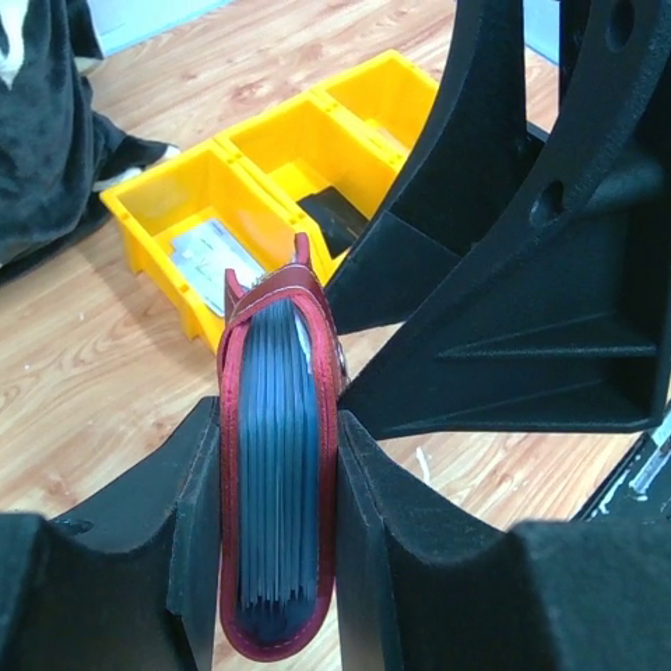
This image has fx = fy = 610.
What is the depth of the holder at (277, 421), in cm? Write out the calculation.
Real size ≈ 2.4 cm
Edge pixels: (220, 447), (338, 447)
Size in the image = 338 - 220 = 118 px
Distance = focal length × real size / size in the image = 610 × 2.4 / 118 = 12.4 cm
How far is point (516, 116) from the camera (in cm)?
17.0
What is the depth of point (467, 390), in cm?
15.4
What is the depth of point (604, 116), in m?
0.108
